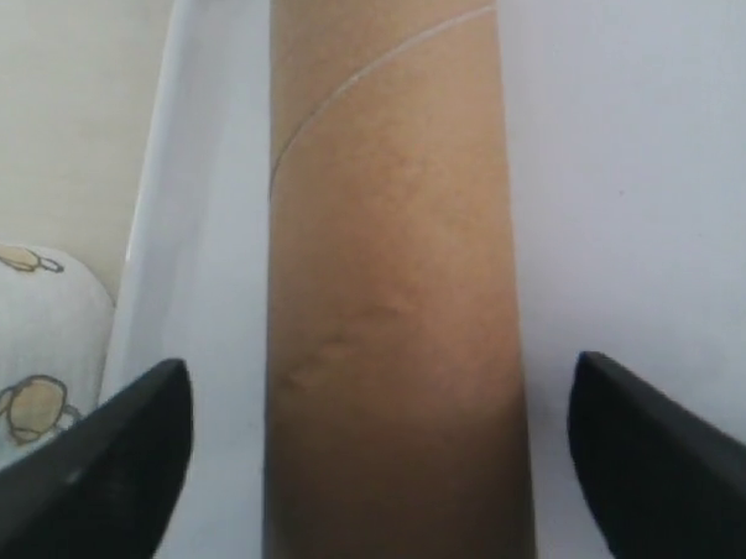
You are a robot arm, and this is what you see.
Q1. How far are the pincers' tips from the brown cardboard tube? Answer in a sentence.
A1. From the end effector fingertips to the brown cardboard tube it is 2.7 cm.

